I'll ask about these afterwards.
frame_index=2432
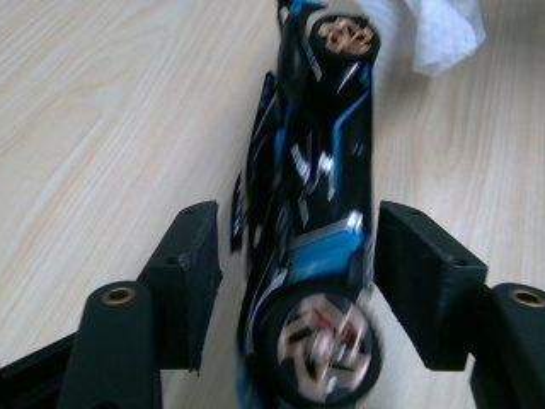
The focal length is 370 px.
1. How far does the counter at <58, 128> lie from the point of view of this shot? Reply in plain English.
From the look of it, the counter at <58, 128> is 173 millimeters from the camera.
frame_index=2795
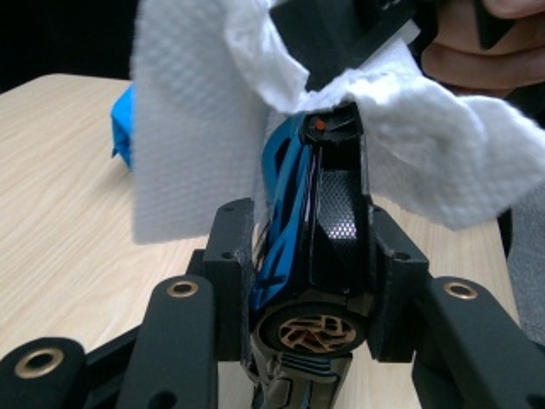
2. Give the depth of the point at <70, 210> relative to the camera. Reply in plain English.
The distance between the lens and the point at <70, 210> is 298 millimeters.
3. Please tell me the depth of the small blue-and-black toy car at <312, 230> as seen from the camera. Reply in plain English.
The distance between the lens and the small blue-and-black toy car at <312, 230> is 80 millimeters.
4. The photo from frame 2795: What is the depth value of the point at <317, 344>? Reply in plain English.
Looking through the camera, the point at <317, 344> is about 87 millimeters away.
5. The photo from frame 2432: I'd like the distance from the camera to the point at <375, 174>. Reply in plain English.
Looking through the camera, the point at <375, 174> is about 165 millimeters away.
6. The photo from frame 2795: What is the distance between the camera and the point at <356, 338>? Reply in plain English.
The camera is separated from the point at <356, 338> by 85 millimeters.
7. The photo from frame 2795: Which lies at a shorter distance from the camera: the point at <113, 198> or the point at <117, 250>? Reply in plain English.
Comparing how far the point at <113, 198> and the point at <117, 250> are from the camera, the nearer is the point at <117, 250>.
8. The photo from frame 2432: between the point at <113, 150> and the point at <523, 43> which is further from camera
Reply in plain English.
Of the point at <113, 150> and the point at <523, 43>, the one farther from the camera is the point at <523, 43>.
